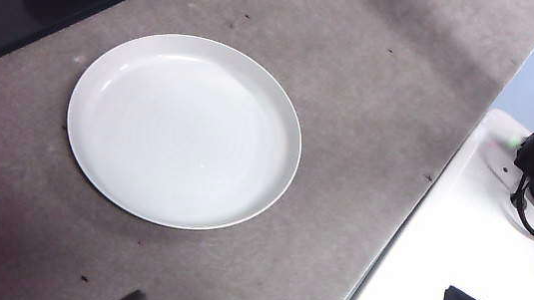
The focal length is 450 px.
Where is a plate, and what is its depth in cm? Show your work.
Pixel: (184, 131)
Endpoints: (68, 132), (299, 132)
Apparent size = 299 - 68 = 231 px
True size ≈ 18.7 cm
Depth = focal length × true size / apparent size = 450 × 18.7 / 231 = 36.4 cm
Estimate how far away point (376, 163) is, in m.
0.444
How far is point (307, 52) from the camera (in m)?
0.479
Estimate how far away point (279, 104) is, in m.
0.420
